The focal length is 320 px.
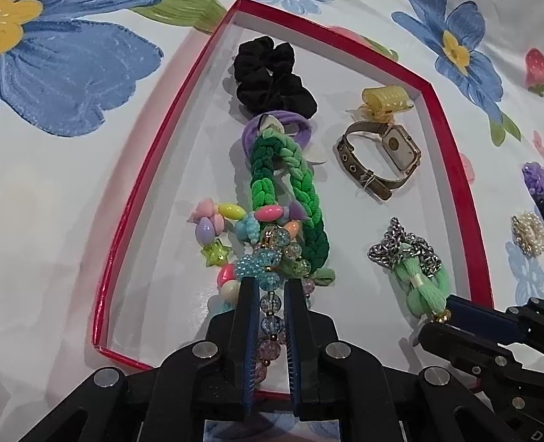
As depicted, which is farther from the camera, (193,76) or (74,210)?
(193,76)

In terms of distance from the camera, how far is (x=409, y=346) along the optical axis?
164mm

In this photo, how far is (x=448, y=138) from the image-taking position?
0.812 ft

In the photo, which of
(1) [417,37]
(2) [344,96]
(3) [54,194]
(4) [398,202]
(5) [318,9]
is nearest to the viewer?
(3) [54,194]

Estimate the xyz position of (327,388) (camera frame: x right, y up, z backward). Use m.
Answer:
(0.013, -0.040, -0.070)

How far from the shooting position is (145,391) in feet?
0.23

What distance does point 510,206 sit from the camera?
0.30 meters

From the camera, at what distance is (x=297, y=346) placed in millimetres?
82

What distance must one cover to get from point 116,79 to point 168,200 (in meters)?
0.09

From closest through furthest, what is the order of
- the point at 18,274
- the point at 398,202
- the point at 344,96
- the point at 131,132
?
the point at 18,274, the point at 131,132, the point at 398,202, the point at 344,96

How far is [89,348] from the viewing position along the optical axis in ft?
0.35

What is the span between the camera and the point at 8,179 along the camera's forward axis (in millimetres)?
112

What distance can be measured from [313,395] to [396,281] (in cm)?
13.2

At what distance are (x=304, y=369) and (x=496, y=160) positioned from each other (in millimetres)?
391

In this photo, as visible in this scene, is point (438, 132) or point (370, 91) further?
point (438, 132)

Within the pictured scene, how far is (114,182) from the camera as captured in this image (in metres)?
0.14

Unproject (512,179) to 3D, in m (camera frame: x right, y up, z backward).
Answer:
(0.320, 0.052, -0.340)

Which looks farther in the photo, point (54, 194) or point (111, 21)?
point (111, 21)

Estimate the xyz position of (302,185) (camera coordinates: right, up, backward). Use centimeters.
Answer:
(1.6, 1.9, -16.7)

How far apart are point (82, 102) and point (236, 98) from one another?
0.323ft

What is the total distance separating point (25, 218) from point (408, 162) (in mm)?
243

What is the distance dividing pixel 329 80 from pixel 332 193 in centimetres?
12.2

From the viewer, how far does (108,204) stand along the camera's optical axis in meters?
0.14
